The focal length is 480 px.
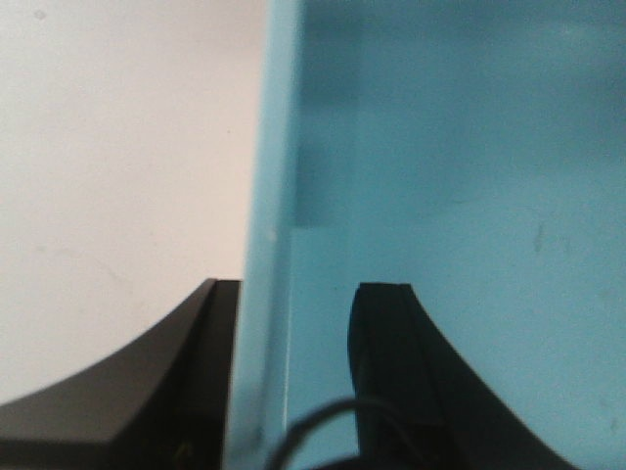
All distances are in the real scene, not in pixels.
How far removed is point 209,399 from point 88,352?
16.7 centimetres

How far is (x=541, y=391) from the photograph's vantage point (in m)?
0.20

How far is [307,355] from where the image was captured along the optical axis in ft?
0.67

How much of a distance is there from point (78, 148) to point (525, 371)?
214mm

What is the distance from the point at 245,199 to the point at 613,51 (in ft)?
0.53

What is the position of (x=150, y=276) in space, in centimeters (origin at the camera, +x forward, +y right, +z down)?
(21.8, -6.9, 2.8)

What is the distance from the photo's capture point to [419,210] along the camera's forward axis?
0.19m

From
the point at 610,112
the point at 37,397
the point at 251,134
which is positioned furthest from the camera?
the point at 251,134

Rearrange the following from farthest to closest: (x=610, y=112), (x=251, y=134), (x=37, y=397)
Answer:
(x=251, y=134) > (x=610, y=112) > (x=37, y=397)

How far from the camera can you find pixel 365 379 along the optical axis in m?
0.09

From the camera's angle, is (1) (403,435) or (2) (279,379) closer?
(1) (403,435)

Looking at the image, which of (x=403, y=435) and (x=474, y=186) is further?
(x=474, y=186)

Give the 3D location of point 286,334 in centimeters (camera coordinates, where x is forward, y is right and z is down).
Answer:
(20.2, -0.7, 5.1)

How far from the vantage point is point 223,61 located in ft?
0.72

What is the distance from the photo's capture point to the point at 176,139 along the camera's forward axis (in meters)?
0.22

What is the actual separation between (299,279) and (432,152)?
0.250ft

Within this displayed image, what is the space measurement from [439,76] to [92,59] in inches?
5.93

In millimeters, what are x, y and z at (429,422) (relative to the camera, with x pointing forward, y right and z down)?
(71, 19, 31)

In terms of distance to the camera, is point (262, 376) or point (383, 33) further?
point (383, 33)

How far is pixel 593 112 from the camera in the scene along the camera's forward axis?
0.18m

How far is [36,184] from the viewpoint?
0.710ft

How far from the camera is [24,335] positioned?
217mm

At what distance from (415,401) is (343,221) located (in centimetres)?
12.8
